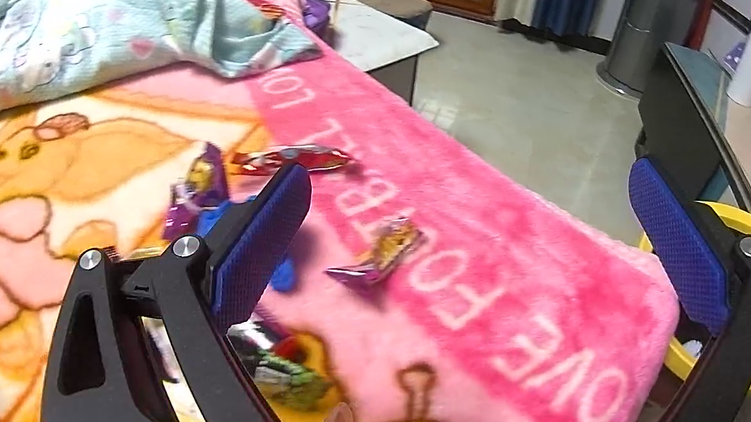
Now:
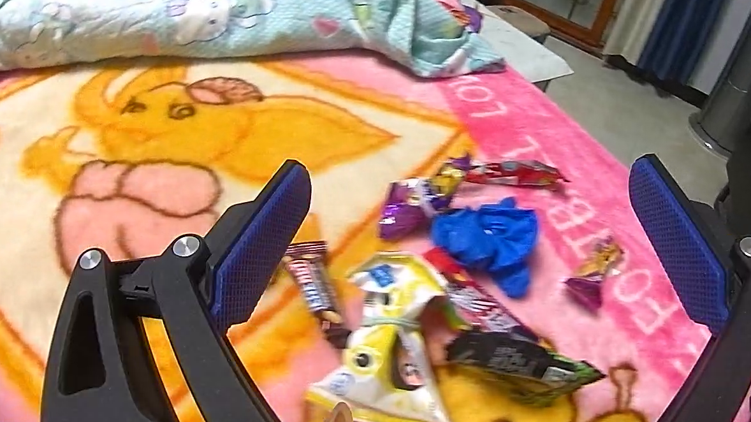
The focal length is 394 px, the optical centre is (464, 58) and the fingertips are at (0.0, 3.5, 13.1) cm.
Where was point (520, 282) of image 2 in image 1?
[281, 275]
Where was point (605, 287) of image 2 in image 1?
[398, 276]
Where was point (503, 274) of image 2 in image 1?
[271, 267]
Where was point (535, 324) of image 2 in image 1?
[306, 320]
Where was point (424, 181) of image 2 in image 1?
[185, 180]
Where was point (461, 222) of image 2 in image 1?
[221, 217]
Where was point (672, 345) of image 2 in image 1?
[490, 339]
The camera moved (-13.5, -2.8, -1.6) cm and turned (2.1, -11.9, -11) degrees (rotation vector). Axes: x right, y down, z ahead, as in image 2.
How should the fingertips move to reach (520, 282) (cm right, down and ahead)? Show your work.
In image 1: (281, 275)
Lens distortion: too large to triangulate
Depth ≈ 23.5 cm
Right of the camera ≈ 3.8 cm
Down from the camera ≈ 15.3 cm
From the fingertips = (right, down, depth) - fingertips = (3.8, 15.3, 23.5) - (0.0, 3.5, 13.1) = (3.8, 11.8, 10.4) cm
Would the fingertips close on that exact spot? no
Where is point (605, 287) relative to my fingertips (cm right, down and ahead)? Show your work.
In image 1: (398, 276)
Lens distortion: too large to triangulate
Depth ≈ 25.5 cm
Right of the camera ≈ 11.0 cm
Down from the camera ≈ 17.9 cm
From the fingertips = (right, down, depth) - fingertips = (11.0, 17.9, 25.5) - (0.0, 3.5, 13.1) = (11.0, 14.4, 12.4) cm
Would the fingertips close on that exact spot? no
